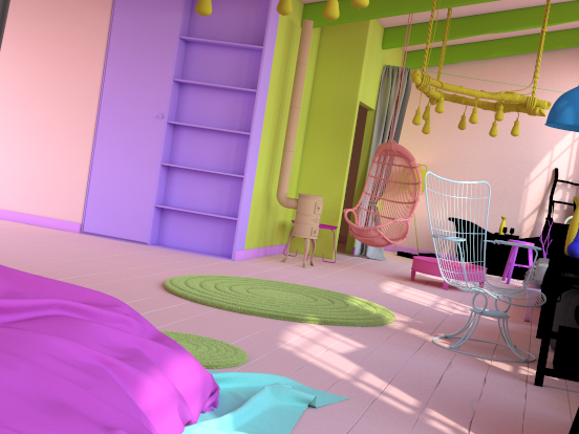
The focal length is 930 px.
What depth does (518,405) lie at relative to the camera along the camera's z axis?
505 cm

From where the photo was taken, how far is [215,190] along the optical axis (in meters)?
10.5

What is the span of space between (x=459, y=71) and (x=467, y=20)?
2.26m

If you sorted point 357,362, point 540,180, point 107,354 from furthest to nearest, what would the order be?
point 540,180, point 357,362, point 107,354

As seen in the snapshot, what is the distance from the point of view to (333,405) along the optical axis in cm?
446

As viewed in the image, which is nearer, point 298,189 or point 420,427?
point 420,427

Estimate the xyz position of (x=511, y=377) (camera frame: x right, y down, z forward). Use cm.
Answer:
(140, 102, 579)

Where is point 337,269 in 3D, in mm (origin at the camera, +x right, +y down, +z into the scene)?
(564, 625, 10937)

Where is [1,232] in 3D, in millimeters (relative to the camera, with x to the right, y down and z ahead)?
(-2927, 157, 9651)

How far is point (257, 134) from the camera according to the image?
10298 millimetres

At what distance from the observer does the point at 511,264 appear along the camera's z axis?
12492 mm

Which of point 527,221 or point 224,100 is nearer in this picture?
point 224,100

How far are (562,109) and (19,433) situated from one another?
191 inches

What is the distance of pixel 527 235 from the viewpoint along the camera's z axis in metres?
14.7

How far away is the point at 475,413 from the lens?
4710mm

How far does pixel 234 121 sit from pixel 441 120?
18.1 ft

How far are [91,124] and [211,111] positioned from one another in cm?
136

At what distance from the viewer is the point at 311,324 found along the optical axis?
265 inches

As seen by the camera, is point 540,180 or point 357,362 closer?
point 357,362

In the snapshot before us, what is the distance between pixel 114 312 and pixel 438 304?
5684 mm

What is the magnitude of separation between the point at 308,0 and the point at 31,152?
367 cm

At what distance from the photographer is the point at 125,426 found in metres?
3.00

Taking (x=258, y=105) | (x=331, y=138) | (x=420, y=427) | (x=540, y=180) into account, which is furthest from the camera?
(x=540, y=180)
